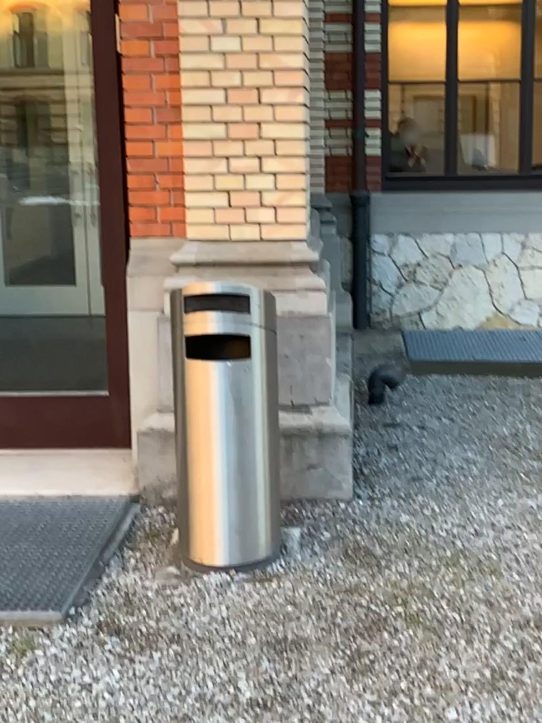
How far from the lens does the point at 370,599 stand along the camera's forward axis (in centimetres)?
351

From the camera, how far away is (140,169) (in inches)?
183

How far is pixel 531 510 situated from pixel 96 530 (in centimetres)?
177

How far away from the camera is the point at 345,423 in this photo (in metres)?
4.48

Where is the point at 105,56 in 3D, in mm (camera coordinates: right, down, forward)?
(-734, -1353, 4556)

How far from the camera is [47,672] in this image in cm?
312

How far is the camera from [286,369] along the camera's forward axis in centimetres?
432

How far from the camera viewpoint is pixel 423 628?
3.30m

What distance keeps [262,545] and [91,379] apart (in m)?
1.58

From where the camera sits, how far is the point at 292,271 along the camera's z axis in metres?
4.31

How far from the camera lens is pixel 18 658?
3.21m

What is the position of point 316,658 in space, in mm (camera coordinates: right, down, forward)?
(136, 878, 3140)

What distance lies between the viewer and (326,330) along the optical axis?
4332 mm

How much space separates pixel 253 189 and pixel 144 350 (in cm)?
96

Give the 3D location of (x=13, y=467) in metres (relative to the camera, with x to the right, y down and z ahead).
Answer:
(-1.18, 0.48, 4.88)
